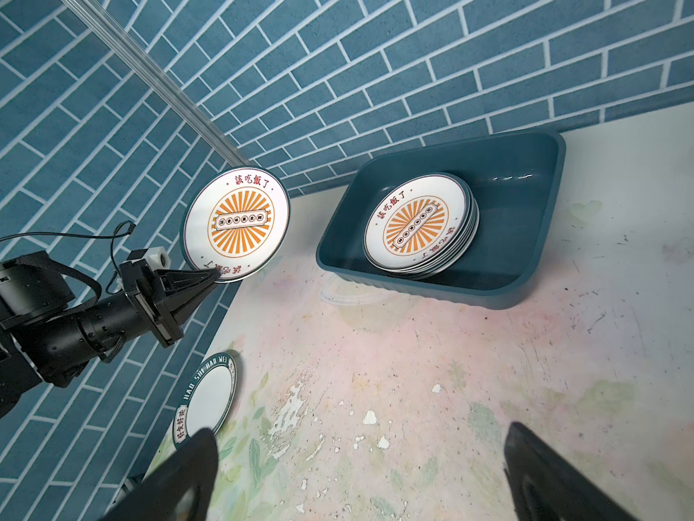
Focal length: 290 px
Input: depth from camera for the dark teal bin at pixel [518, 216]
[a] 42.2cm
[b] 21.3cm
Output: [a] 42.2cm
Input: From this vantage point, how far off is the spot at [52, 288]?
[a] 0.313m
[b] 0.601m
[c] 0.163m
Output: [a] 0.313m
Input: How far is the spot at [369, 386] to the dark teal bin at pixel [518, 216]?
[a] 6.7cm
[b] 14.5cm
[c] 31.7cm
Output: [c] 31.7cm
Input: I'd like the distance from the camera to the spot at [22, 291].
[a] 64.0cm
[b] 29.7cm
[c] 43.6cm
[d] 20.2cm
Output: [b] 29.7cm
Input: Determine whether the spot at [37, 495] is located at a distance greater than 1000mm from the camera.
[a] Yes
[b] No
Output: [b] No
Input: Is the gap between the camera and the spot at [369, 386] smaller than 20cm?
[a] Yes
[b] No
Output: [b] No
